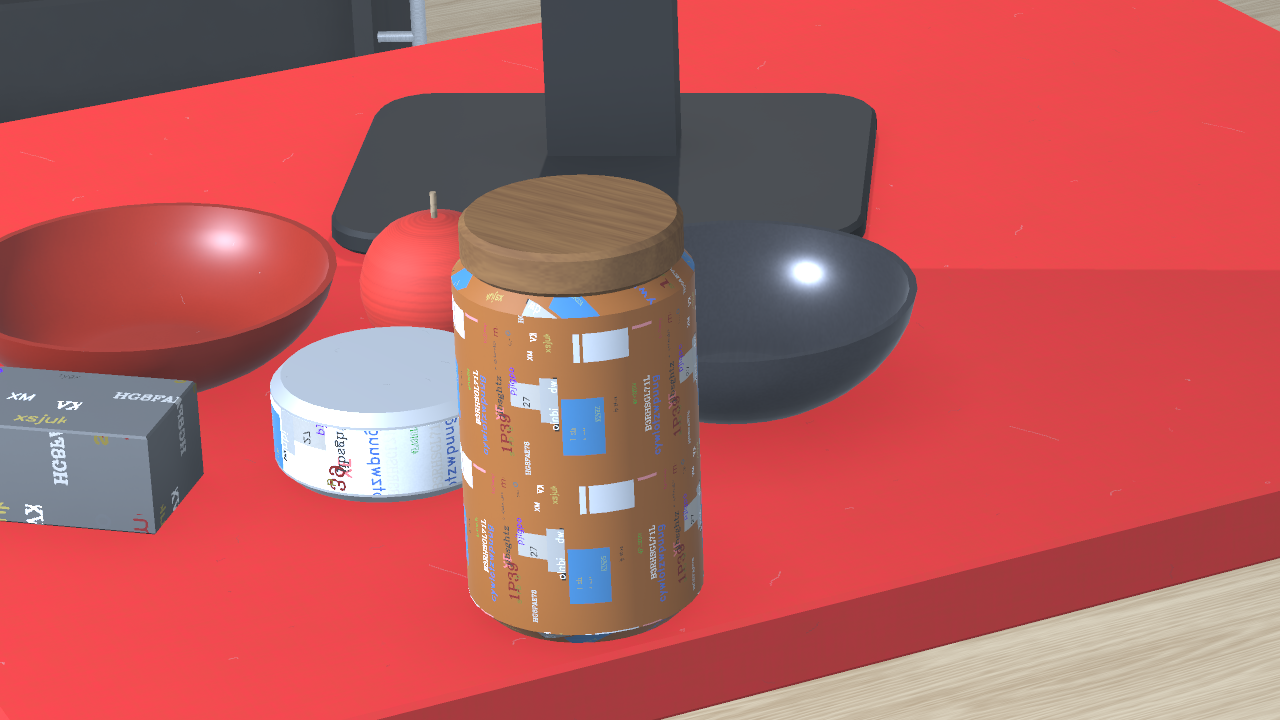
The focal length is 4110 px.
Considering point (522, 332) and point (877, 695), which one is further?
point (877, 695)

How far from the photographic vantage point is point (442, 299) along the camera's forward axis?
1.54 metres

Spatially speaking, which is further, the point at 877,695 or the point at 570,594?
the point at 877,695

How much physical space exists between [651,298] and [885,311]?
245mm

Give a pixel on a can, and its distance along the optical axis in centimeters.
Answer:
(370, 415), 144.7 centimeters

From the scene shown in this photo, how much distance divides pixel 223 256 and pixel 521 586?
32.3 cm

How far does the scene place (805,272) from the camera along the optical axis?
1.58 m

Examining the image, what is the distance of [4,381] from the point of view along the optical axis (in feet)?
4.84

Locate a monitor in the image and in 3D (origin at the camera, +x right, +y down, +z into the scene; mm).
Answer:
(617, 133), at (-10, -96, 1736)

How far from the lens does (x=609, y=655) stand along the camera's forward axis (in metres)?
1.35

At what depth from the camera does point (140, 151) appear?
5.882 ft

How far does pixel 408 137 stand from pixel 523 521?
1.510 ft

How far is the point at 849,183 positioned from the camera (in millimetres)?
1702

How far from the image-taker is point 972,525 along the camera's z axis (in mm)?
1428

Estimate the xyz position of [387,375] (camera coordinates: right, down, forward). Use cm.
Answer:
(-9.1, 0.6, 147.6)

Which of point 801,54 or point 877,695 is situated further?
point 877,695

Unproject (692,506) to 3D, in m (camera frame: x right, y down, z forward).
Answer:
(0.017, 0.048, 1.358)

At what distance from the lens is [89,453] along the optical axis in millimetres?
1436

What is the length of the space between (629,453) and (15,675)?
21.6 centimetres
